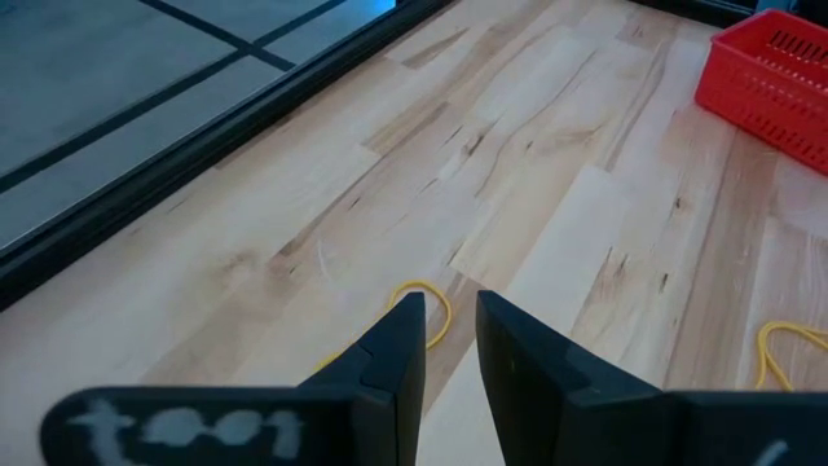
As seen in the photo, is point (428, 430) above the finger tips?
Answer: no
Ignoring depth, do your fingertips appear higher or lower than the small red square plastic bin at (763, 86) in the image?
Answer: lower
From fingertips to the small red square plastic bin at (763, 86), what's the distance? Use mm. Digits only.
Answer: 382
